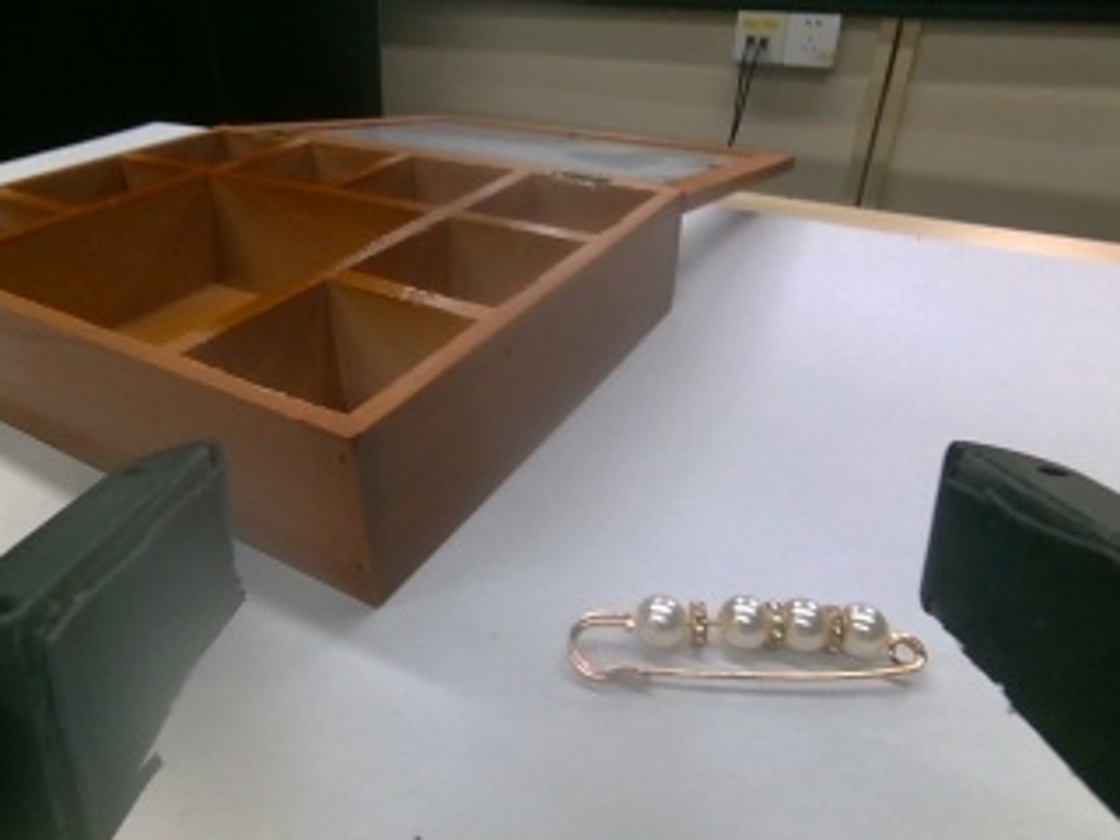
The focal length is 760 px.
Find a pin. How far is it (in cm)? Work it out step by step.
Location: (799, 624)
Edge pixels: (747, 596), (747, 680)
Apparent size = 680 - 596 = 84 px
Real size ~ 1.8 cm
Depth = focal length * real size / apparent size = 760 * 1.8 / 84 = 16.3 cm
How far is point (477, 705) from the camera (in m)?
0.161
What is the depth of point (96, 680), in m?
0.063
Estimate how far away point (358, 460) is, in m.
0.159
